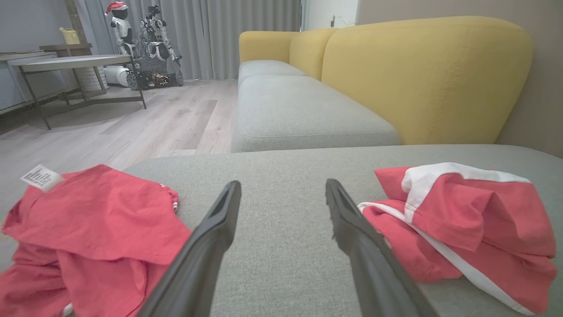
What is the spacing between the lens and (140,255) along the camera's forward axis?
213 mm

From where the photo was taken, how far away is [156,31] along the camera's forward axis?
2.741 metres

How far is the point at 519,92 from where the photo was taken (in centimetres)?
62.7

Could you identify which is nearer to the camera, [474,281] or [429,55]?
[474,281]

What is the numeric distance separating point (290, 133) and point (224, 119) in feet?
4.248

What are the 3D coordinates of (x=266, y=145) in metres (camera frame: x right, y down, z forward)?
(-0.046, -0.067, 0.649)

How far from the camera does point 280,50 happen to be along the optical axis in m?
2.633

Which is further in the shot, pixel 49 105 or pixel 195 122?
pixel 49 105

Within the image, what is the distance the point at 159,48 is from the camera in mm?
2806

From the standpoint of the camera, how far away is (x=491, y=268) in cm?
19.6

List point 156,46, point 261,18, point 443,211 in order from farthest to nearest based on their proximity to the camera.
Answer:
1. point 261,18
2. point 156,46
3. point 443,211

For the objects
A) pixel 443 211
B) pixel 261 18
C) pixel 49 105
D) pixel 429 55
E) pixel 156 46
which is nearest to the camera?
pixel 443 211

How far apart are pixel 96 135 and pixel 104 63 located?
1.986ft

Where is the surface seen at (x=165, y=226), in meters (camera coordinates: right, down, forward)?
(-0.134, 0.067, 0.245)

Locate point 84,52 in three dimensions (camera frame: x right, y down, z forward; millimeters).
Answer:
(-2178, -1280, 2248)

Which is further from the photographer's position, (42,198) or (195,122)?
(195,122)

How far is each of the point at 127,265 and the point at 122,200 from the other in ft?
0.312

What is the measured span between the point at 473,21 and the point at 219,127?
146.8 centimetres

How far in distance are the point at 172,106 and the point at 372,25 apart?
1870 millimetres

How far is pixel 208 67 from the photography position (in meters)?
3.420

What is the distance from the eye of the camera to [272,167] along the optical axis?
0.407 metres

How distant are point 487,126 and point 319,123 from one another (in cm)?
54.9

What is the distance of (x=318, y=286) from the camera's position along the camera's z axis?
212mm
